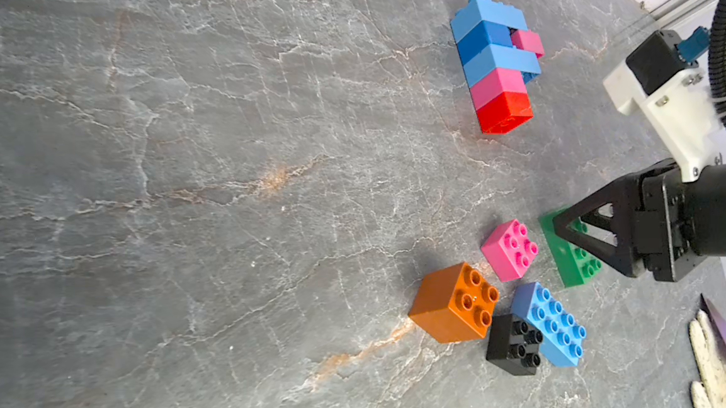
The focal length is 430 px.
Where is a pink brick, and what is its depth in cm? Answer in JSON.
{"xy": [508, 249], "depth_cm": 31.2}
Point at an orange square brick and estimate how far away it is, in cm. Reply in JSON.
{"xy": [458, 298], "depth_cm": 24.8}
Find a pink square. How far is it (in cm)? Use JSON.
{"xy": [525, 39], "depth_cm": 37.2}
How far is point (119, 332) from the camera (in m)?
0.178
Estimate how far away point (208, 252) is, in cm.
20.7
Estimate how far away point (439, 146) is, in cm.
32.3
